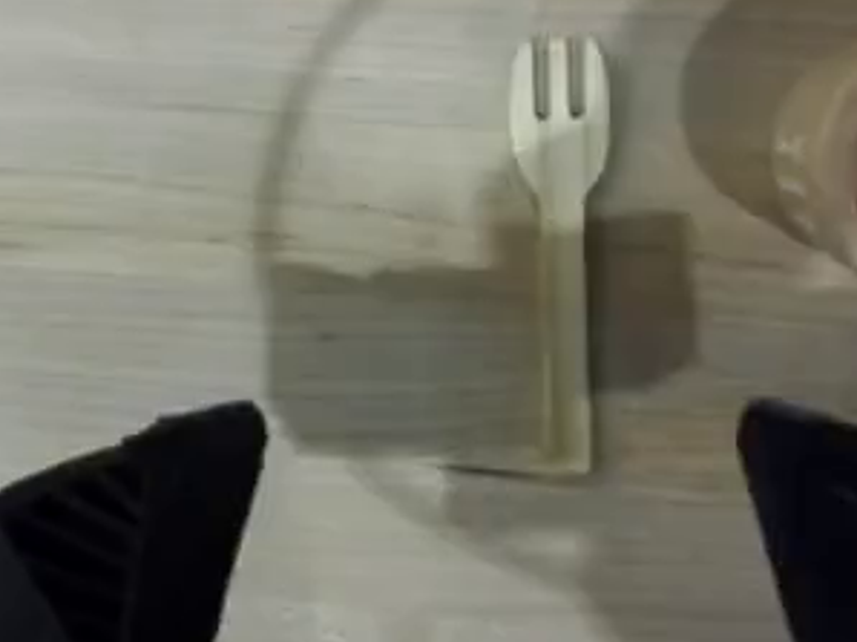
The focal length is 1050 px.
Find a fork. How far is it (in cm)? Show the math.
Pixel: (556, 87)
Edge pixels: (559, 38), (559, 473)
Size in pixels = 473 - 38 = 435 px
Real size ≈ 11.3 cm
Distance = focal length * real size / size in pixels = 1050 * 11.3 / 435 = 27.3 cm
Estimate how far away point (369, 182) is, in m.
0.275
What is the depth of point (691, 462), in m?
0.284
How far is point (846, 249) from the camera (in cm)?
21.5
